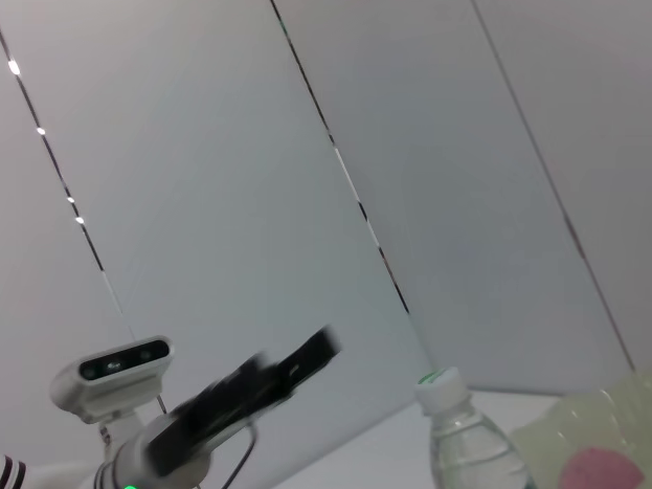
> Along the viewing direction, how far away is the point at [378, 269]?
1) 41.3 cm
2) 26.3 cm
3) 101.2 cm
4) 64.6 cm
3)
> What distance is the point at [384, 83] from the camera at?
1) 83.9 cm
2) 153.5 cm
1)
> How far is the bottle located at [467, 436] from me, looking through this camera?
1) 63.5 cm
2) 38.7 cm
2)
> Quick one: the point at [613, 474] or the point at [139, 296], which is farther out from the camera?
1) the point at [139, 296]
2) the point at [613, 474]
1)
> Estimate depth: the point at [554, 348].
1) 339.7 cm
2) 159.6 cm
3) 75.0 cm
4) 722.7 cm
3)
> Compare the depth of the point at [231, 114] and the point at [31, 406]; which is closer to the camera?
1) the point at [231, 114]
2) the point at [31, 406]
2)
